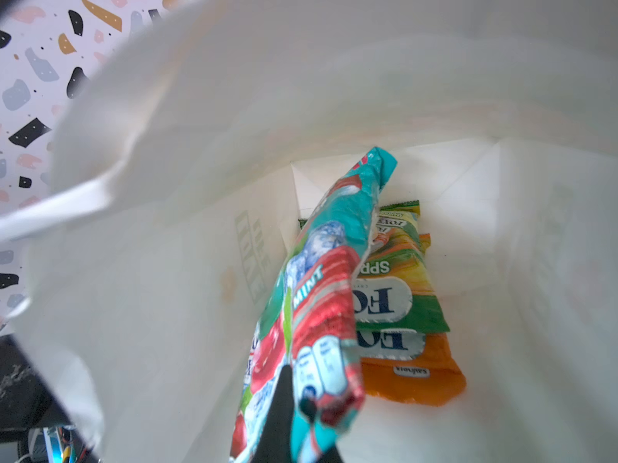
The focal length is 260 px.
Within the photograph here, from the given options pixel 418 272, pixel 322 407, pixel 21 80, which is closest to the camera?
pixel 322 407

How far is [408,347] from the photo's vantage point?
0.187 meters

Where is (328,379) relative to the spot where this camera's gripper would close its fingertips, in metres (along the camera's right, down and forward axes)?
(0.011, -0.013, -0.025)

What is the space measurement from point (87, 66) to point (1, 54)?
4.06 inches

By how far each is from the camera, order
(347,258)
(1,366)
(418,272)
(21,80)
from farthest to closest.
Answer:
1. (21,80)
2. (1,366)
3. (418,272)
4. (347,258)

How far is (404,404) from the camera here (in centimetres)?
18.2

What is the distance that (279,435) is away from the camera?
63mm

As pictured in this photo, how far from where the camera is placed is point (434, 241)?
0.919 ft

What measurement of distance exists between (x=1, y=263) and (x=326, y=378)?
0.671 meters

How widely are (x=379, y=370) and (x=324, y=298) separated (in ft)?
0.439

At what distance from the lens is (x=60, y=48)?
39.9 centimetres

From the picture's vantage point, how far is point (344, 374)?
2.74 inches

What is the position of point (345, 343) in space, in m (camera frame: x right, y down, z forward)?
(0.010, 0.030, 0.075)

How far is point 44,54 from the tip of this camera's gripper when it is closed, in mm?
598

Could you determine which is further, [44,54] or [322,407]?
[44,54]

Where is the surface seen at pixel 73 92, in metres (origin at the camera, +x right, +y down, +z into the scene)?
(-0.410, -0.228, 0.427)

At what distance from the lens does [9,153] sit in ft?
1.312

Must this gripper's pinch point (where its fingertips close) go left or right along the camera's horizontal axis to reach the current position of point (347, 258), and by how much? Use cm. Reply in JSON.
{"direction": "right", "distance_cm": 1.9}

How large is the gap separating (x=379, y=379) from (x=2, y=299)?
0.682 metres

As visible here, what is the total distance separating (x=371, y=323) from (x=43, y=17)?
0.612 metres

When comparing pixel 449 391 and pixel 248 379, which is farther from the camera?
pixel 449 391

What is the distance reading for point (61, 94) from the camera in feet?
1.374

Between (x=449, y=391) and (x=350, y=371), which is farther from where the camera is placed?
(x=449, y=391)

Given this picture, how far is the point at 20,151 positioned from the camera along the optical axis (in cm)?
40.8

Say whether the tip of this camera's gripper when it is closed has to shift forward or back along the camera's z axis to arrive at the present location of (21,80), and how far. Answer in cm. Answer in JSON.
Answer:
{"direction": "forward", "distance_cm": 28.6}

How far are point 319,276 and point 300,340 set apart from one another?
2.0 centimetres

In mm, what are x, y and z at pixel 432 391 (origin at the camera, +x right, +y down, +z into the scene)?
(81, 98, 175)
